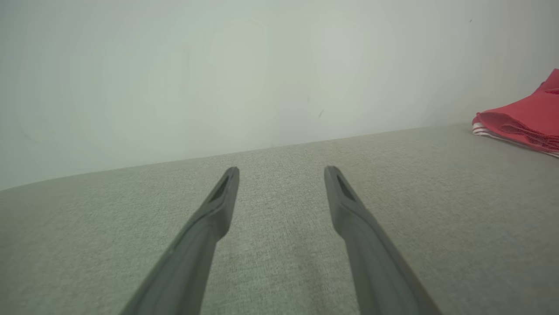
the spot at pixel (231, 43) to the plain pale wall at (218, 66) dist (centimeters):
4.8
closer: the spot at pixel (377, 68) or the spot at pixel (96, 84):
spot at pixel (96, 84)
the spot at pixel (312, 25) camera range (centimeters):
40.7
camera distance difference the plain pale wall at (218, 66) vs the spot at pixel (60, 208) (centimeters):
18.9
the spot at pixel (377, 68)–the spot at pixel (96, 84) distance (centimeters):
56.9
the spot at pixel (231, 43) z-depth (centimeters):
39.0
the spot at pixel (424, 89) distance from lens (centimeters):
52.6
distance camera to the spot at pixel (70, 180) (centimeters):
26.9
